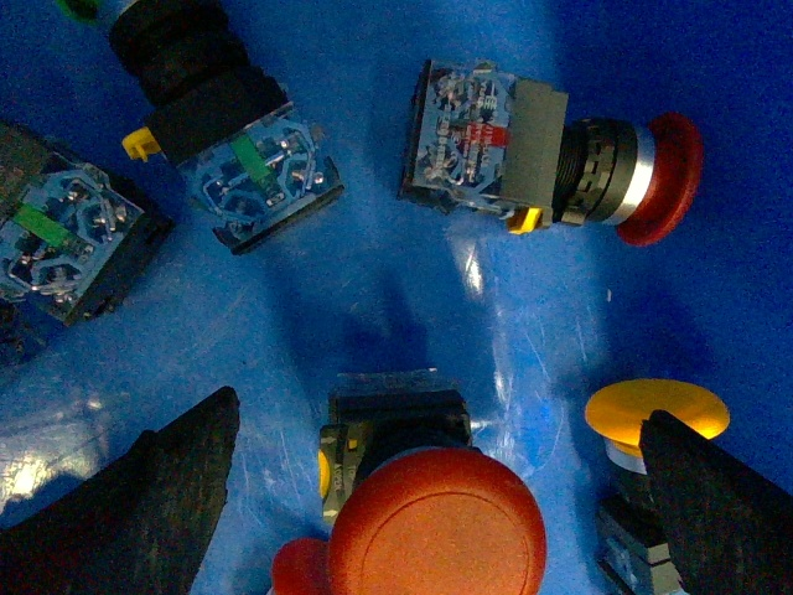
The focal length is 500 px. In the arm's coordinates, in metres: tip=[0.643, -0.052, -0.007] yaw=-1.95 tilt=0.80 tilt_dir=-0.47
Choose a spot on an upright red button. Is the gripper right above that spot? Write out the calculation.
Upright red button: pixel (436, 527)
Where the gripper would land: (426, 412)
Offset right in the picture ~ -0.004 m
Offset up in the picture ~ -0.020 m
Picture right, in the arm's axes = (cos(yaw), sin(yaw)) = (cos(-1.95), sin(-1.95)) = (-0.370, -0.929)
Picture up, in the arm's axes = (-sin(yaw), cos(yaw)) = (0.929, -0.370)
Move = offset right * picture right + offset up * picture up = -0.004 * (-0.370, -0.929) + (-0.020) * (0.929, -0.370) = (-0.017, 0.011) m
Goal = tip + move = (0.643, -0.052) + (-0.017, 0.011) = (0.626, -0.041) m
Distance to move = sqrt((-0.017)**2 + 0.011**2) = 0.02025 m
Lined up (within 0.02 m)? 0.02025 >= 0.02, so no
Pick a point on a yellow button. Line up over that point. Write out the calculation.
Yellow button: pixel (627, 403)
Where the gripper would land: (426, 412)
Offset right in the picture ~ 0.065 m
Offset up in the picture ~ 0.005 m
Picture right, in the arm's axes = (cos(yaw), sin(yaw)) = (cos(-1.95), sin(-1.95)) = (-0.370, -0.929)
Picture up, in the arm's axes = (-sin(yaw), cos(yaw)) = (0.929, -0.370)
Move = offset right * picture right + offset up * picture up = 0.065 * (-0.370, -0.929) + 0.005 * (0.929, -0.370) = (-0.019, -0.062) m
Goal = tip + move = (0.643, -0.052) + (-0.019, -0.062) = (0.624, -0.114) m
Distance to move = sqrt((-0.019)**2 + (-0.062)**2) = 0.065 m
Lined up before moving (within 0.02 m)? 0.065 >= 0.02, so no
